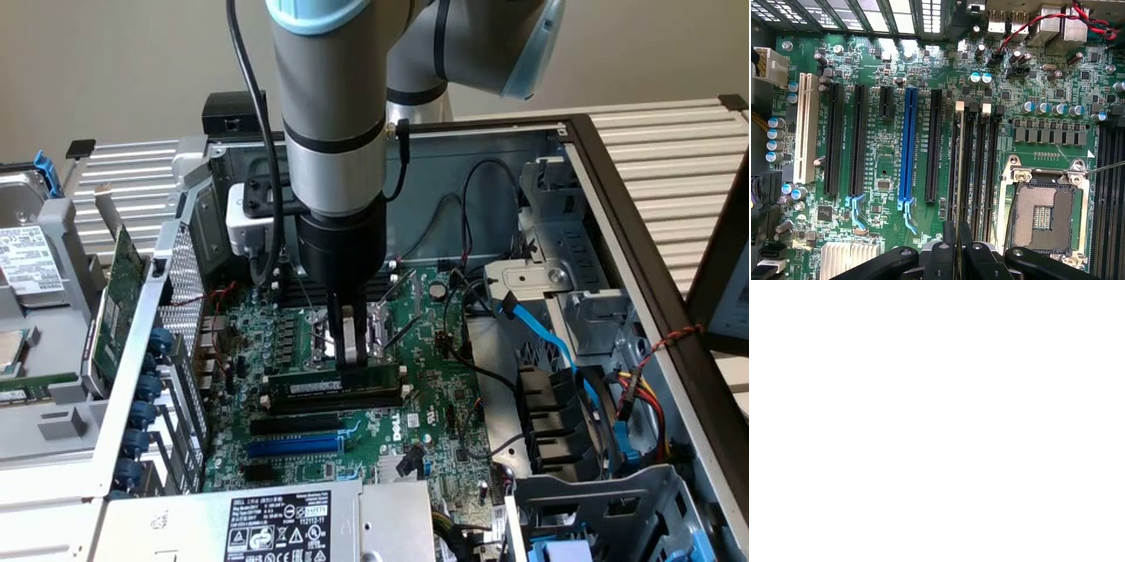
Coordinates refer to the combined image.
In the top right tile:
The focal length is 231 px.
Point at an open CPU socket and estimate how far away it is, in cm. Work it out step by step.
Location: (1043, 216)
Edge pixels: (998, 209), (1087, 214)
Size in the image = √((1087 - 998)² + (214 - 209)²) = 89 px
Actual size ≈ 7.8 cm
Depth = focal length × actual size / size in the image = 231 × 7.8 / 89 = 20.2 cm
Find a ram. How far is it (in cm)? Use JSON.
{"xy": [958, 169], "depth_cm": 18.8}
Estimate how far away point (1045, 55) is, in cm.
19.4
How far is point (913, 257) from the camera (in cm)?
9.1
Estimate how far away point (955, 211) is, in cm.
19.1
